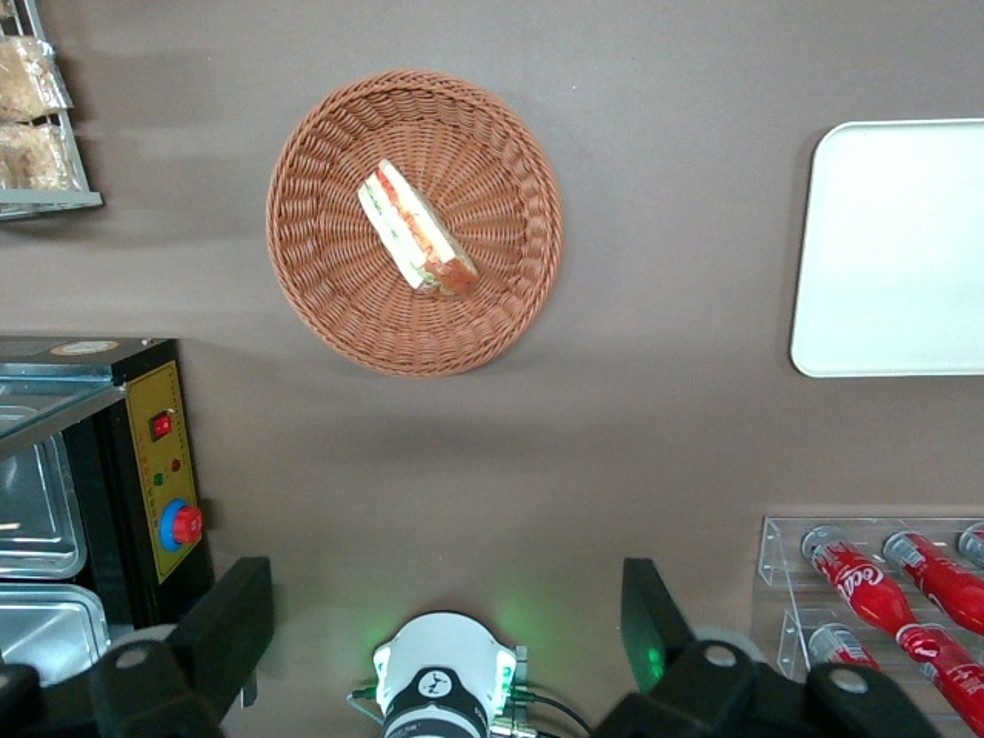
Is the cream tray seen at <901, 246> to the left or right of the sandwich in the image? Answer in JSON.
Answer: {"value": "right"}
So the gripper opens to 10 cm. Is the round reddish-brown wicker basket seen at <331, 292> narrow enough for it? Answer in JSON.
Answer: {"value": false}
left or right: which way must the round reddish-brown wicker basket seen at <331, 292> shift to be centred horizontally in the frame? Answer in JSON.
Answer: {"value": "right"}
